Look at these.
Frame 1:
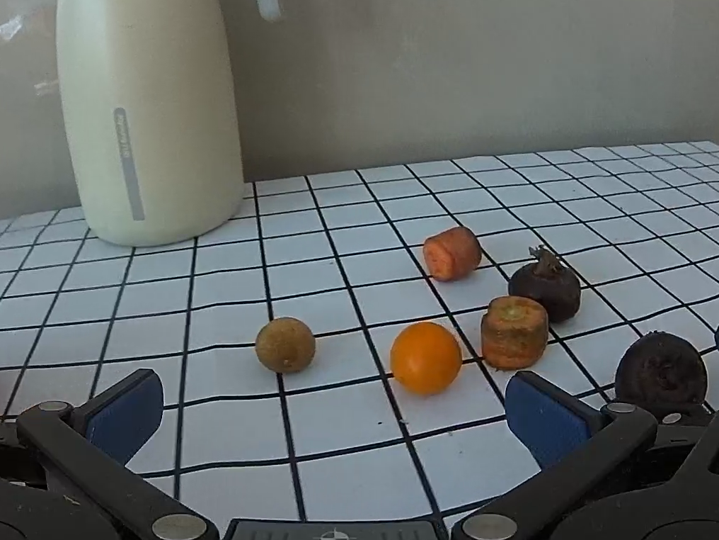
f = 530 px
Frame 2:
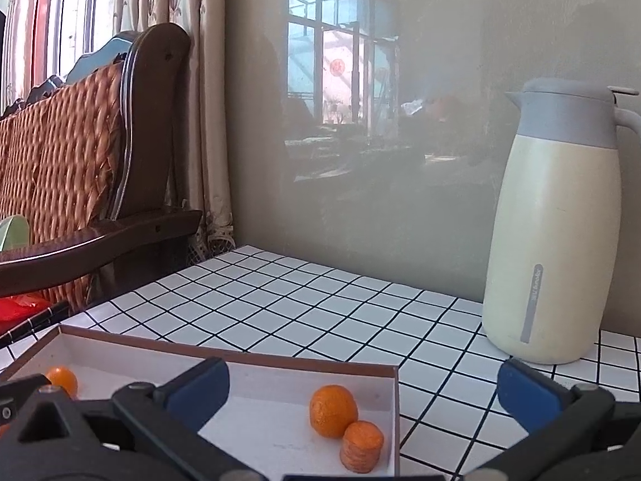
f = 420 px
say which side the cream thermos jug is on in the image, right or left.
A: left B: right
B
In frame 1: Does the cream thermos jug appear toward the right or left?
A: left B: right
A
